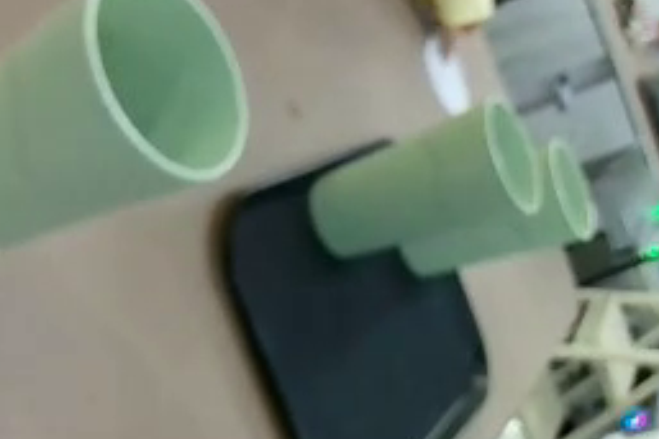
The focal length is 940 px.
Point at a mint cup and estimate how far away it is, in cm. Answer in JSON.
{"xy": [114, 109], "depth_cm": 31.1}
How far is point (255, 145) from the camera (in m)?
0.677
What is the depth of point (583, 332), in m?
2.237
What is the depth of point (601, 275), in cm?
249.6
